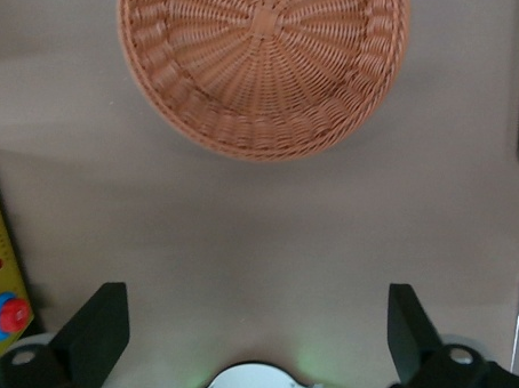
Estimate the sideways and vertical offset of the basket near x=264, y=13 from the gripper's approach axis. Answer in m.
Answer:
left by 0.018 m, up by 0.144 m
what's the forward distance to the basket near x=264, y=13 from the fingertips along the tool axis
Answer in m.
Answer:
0.345 m
